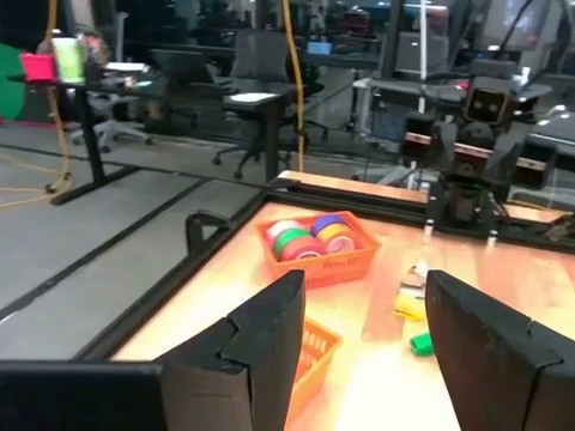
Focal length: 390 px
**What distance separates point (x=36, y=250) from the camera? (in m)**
2.16 m

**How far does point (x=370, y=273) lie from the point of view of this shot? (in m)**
0.56 m

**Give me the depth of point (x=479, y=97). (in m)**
0.46 m

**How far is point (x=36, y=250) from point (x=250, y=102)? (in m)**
1.37 m

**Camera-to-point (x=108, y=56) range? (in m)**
2.68 m

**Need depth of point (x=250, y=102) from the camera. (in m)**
1.96 m

